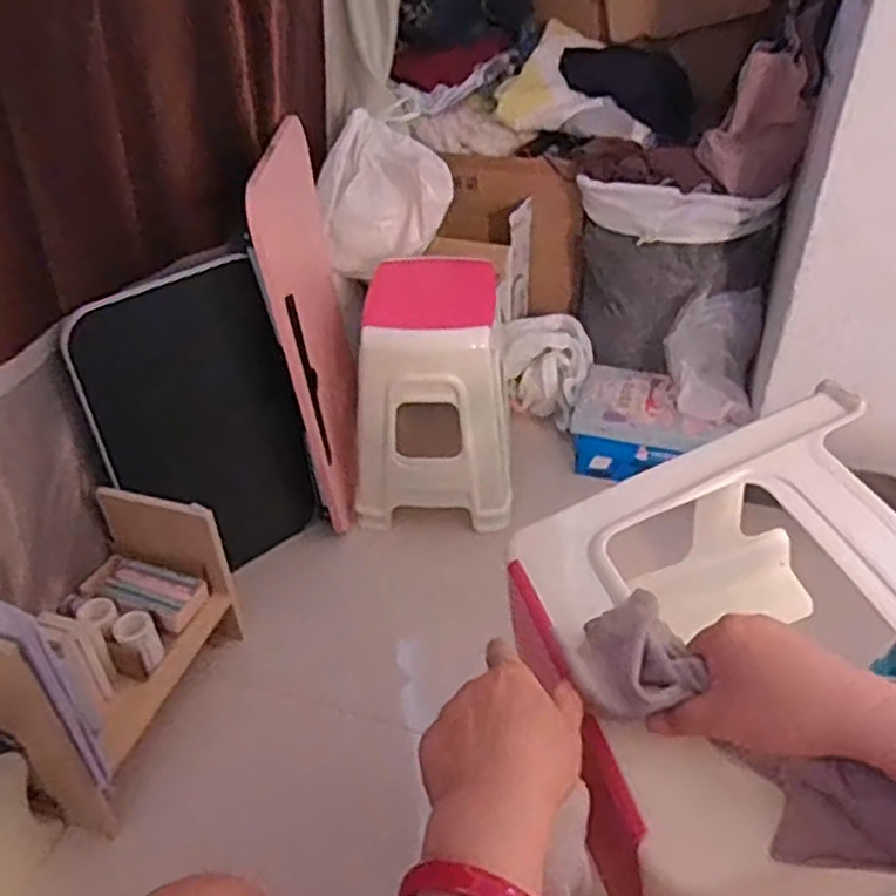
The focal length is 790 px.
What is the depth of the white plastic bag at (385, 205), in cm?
140.9
